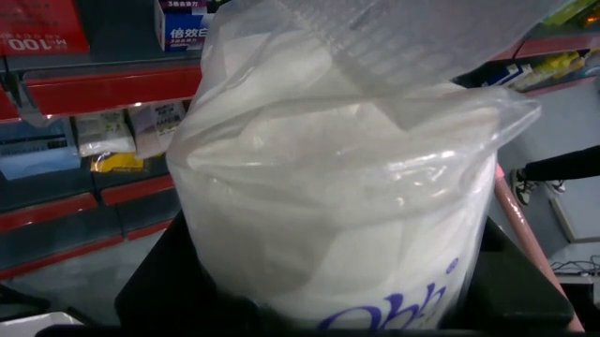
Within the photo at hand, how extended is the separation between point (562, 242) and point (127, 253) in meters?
2.405

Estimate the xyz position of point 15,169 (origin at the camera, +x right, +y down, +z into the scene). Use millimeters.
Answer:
(-532, -1, 583)

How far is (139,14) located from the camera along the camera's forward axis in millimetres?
329

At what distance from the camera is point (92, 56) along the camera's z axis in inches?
11.63

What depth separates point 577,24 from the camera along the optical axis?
0.689m

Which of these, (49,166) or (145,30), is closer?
(145,30)

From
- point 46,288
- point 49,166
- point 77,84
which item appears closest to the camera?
point 77,84

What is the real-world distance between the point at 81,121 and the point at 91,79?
416mm

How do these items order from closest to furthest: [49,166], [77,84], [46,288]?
[77,84] → [49,166] → [46,288]

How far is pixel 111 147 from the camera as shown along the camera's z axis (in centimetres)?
64.1

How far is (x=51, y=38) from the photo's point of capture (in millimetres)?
267

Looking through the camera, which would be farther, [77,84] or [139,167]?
[139,167]

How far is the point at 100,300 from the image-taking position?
99.0cm

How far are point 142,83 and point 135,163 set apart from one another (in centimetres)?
41.1

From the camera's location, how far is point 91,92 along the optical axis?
0.983 ft

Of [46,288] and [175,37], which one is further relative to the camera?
[46,288]

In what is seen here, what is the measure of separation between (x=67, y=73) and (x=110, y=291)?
3.119 feet

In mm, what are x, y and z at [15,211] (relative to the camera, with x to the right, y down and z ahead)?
(-537, 77, 588)

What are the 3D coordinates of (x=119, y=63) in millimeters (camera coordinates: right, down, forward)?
(-177, -106, 305)

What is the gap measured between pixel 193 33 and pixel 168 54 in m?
0.038

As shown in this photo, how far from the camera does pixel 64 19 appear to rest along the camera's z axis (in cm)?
25.4

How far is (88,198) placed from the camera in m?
0.645

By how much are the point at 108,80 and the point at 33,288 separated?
99.7cm
